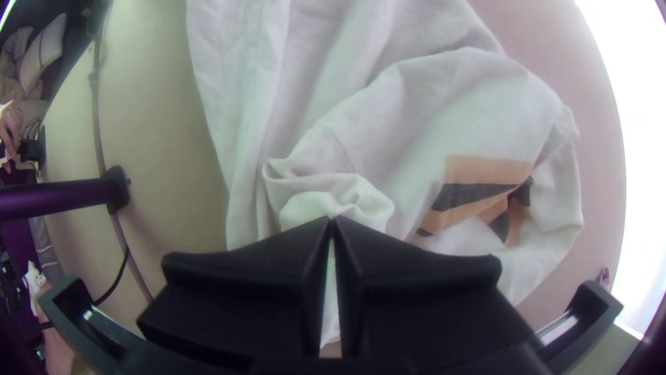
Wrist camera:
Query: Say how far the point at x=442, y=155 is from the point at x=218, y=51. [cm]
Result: Approximately 16.1 centimetres
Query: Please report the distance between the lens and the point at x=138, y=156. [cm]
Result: Approximately 18.3 centimetres
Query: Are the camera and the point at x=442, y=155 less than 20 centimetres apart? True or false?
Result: True
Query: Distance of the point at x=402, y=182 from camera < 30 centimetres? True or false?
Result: True
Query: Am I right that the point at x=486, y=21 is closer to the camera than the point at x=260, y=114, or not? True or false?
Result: False
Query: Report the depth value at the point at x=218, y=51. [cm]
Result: Approximately 14.2 centimetres
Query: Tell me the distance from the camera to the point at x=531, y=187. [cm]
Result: Approximately 14.8 centimetres
